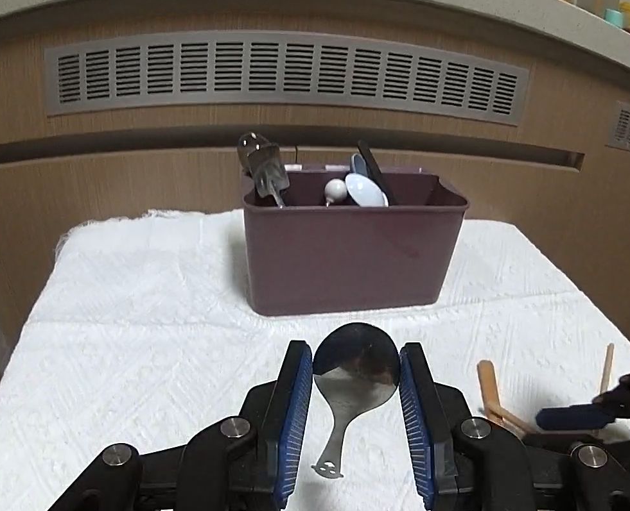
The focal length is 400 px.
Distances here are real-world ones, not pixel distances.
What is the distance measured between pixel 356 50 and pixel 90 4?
11.69 inches

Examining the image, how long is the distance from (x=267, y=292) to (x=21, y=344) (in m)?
0.228

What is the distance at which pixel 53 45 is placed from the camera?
31.5 cm

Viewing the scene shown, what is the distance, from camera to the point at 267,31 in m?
0.355

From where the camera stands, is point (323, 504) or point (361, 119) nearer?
point (323, 504)

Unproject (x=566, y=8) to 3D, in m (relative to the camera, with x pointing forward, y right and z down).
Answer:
(0.340, 0.300, -0.305)

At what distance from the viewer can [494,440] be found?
0.067m

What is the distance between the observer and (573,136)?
46.8cm

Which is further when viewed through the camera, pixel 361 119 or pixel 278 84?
pixel 361 119

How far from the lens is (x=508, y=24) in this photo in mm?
373

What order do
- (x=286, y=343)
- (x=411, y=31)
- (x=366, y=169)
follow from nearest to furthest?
(x=286, y=343)
(x=366, y=169)
(x=411, y=31)

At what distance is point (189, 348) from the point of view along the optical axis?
29.2 cm

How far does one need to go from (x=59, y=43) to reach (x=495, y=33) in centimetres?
49.9

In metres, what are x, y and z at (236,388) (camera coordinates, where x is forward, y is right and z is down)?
(0.265, -0.057, 0.094)

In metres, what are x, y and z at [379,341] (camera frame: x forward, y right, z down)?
(0.123, 0.020, 0.027)

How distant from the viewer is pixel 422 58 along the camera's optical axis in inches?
15.39

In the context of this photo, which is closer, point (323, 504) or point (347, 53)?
point (323, 504)

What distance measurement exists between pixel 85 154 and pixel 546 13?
1.870 feet

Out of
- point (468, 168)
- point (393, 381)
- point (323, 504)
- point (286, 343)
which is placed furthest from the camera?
point (468, 168)

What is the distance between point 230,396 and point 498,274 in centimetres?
30.7

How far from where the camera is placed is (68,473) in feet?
0.610

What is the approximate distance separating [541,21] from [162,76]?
43.5 cm

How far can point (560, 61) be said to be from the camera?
1.326 ft
